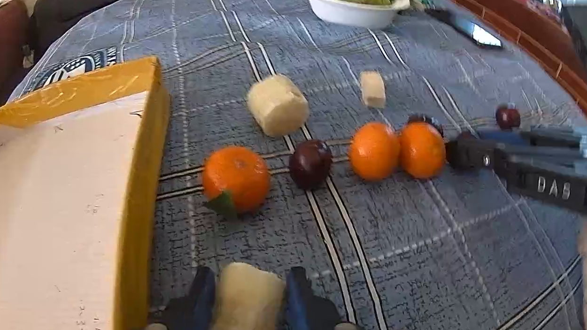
<question>Would you say the dark plum located at (310, 170) is farther from the viewer than the pale peeled chunk located at (246, 313), or closer to the viewer?</question>
<answer>Farther.</answer>
<question>Keeping the camera still, which direction would the yellow-edged tray located at (140, 184) have to move to be centred left-to-right in the image? Answer left or right.</question>
<answer>Right.</answer>
<question>Does the dark plum located at (310, 170) measure more than 0.5 inches in width?</question>
<answer>Yes.</answer>
<question>For the pale peeled chunk located at (246, 313) to end up at the yellow-edged tray located at (140, 184), does it shift right or left?</question>
<answer>Left.</answer>
<question>To get to the pale peeled chunk located at (246, 313), does the dark plum located at (310, 170) need to travel up or down in the frame?</question>
<answer>Down.</answer>
<question>Which way in the image, up or down, should the robot move the yellow-edged tray located at (140, 184) to put it at the pale peeled chunk located at (246, 313)?</question>
<answer>Down.</answer>
<question>Locate the yellow-edged tray located at (140, 184) first; is the dark plum located at (310, 170) on its left or right side in the image?</question>
<answer>Right.</answer>
